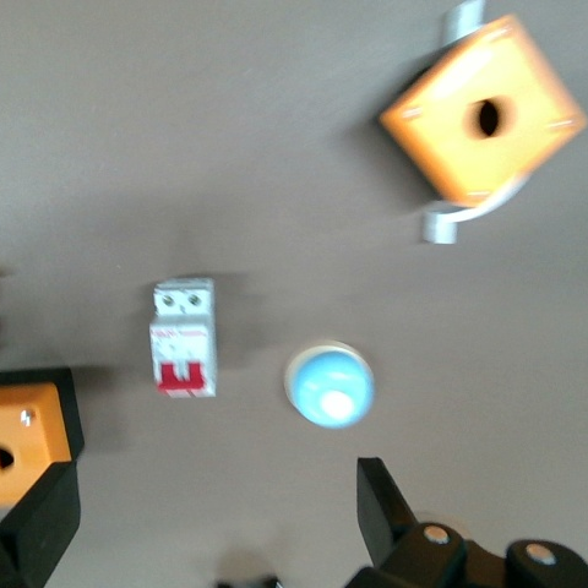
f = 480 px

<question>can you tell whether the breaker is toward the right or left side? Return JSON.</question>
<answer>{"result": "left"}</answer>
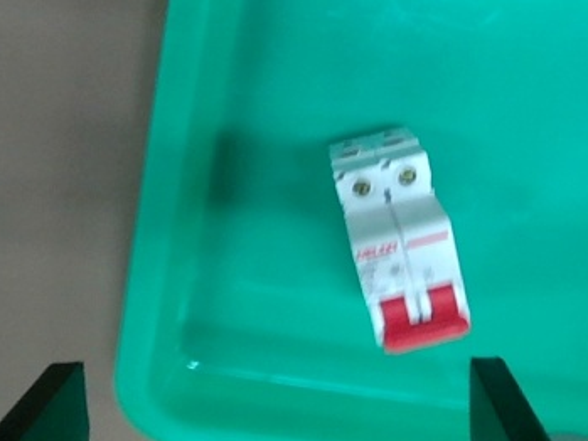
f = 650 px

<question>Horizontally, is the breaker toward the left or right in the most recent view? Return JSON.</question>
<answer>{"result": "right"}</answer>
